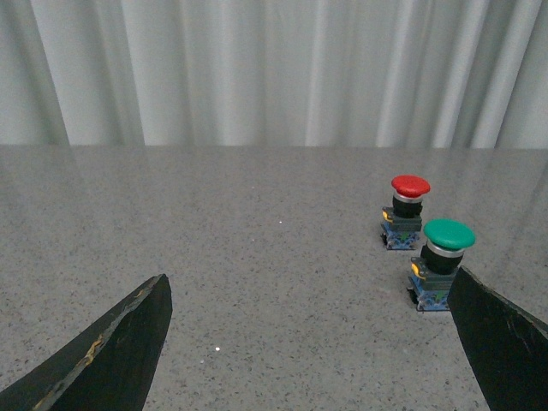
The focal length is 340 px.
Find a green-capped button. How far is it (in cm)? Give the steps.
Position in the image: (448, 233)
Endpoints: (425, 234), (474, 234)
Span in pixels = 474 − 425 = 49 px
True span ≈ 3.6 cm
Distance from the camera = focal length × true span ÷ span in pixels = 340 × 3.6 ÷ 49 = 25.0 cm
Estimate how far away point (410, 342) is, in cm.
26.6
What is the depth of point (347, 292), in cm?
31.5
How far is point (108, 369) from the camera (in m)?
0.069
